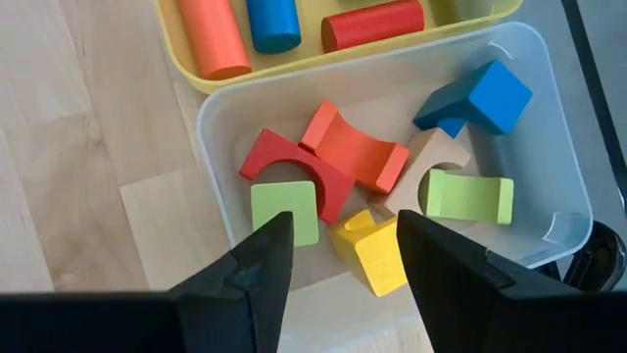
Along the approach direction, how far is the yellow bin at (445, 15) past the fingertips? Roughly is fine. 15cm
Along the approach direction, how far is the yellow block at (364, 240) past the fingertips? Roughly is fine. 4cm
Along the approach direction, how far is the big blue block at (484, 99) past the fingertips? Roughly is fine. 8cm
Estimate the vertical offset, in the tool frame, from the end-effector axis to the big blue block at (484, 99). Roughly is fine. Up: 4cm
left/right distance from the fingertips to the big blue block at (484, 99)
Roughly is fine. Right: 8cm
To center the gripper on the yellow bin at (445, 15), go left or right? Right
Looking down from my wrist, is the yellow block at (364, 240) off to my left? No
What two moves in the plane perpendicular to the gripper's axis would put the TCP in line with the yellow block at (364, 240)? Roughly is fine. Right: 1cm / down: 3cm
